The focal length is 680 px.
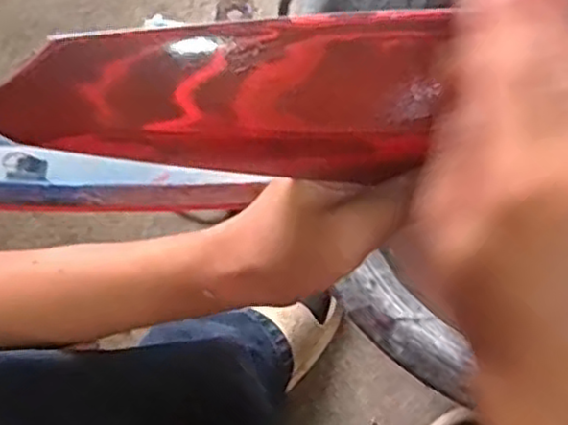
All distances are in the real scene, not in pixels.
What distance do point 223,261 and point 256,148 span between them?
0.07 meters

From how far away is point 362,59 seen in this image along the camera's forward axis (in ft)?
0.84

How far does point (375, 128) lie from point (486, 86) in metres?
0.05

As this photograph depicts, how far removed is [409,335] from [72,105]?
0.28 m

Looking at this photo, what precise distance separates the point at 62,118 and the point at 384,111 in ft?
0.38

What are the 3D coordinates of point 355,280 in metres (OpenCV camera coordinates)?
(0.052, 0.049, 0.477)

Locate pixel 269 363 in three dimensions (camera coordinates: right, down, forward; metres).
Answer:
(-0.010, 0.127, 0.574)

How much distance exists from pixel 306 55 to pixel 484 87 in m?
0.07

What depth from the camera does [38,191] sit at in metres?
0.35

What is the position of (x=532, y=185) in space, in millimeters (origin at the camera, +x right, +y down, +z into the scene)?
(86, -9, 224)

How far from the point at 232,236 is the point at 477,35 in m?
0.14

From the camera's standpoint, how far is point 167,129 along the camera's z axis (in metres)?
0.26

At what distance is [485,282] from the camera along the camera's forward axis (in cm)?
24.3

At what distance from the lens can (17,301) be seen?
319mm

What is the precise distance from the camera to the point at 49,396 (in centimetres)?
31.9

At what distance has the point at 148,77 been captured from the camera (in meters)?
0.25

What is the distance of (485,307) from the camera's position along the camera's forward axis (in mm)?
250

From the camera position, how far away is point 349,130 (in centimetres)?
26.5
